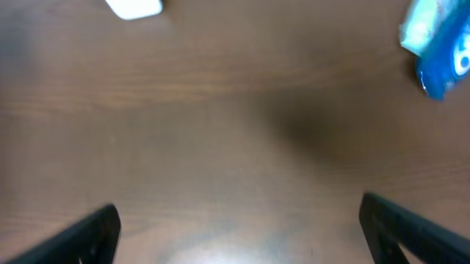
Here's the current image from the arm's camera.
TCP approach offset of the green packet (meters): 0.277
fingertip offset to the blue Oreo pack (meters): 0.244 to the right, 0.029 up, 0.214 forward
fingertip-to-green packet lateral offset (meters): 0.254 to the right
the green packet up/down offset (gripper frame) (meters): 0.086 up
